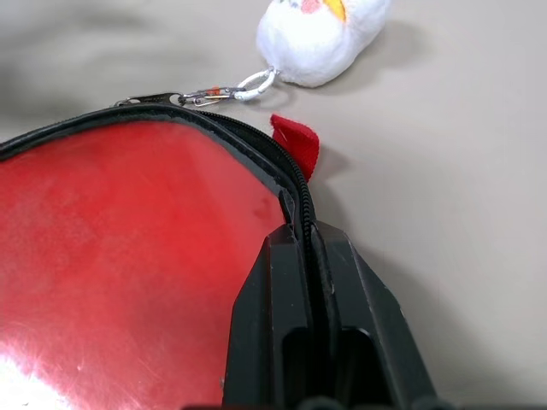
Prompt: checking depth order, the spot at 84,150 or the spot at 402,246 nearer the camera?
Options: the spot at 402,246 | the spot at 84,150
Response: the spot at 402,246

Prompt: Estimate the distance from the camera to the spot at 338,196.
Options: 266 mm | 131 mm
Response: 131 mm

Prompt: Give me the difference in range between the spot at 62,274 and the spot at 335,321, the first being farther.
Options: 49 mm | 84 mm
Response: 49 mm

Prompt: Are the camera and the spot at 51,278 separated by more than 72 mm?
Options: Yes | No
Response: Yes

